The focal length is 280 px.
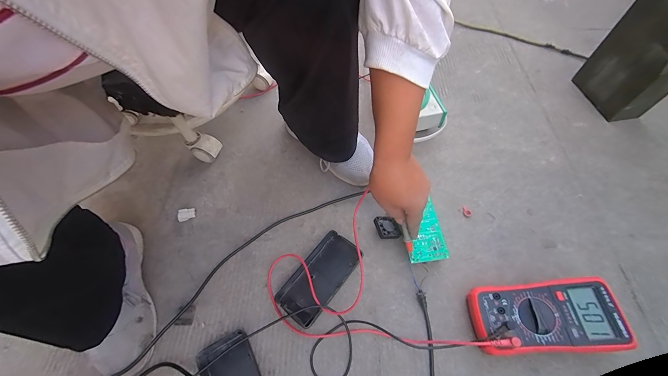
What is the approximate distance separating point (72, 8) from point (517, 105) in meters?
0.751

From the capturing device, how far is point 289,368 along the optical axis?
1.336 ft

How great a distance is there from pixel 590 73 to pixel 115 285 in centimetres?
99.0

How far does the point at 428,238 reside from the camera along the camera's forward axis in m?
0.457

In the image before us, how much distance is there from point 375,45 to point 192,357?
48.4 centimetres

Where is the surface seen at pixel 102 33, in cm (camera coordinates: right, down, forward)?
(-13.4, -8.9, 16.4)

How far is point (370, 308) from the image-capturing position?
441mm

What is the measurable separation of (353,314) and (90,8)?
17.10 inches

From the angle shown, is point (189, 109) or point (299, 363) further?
point (299, 363)

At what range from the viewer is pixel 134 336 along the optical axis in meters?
0.402

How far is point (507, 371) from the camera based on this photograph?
15.59 inches

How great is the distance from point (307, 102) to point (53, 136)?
272mm

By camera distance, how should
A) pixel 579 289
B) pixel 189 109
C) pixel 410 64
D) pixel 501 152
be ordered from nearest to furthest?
pixel 189 109 < pixel 410 64 < pixel 579 289 < pixel 501 152

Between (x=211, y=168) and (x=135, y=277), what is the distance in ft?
0.785

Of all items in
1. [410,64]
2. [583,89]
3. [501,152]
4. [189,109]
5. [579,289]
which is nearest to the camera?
[189,109]

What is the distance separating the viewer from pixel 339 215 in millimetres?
520

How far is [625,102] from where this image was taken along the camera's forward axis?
58.5 centimetres

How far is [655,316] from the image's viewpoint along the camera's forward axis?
425mm

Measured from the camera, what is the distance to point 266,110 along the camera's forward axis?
66.5cm

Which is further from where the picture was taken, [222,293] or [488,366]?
[222,293]

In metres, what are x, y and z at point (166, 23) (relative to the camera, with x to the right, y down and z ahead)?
(-0.094, -0.092, 0.159)

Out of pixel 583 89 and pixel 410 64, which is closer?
pixel 410 64

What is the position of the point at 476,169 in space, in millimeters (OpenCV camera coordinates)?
(284, -37, 562)
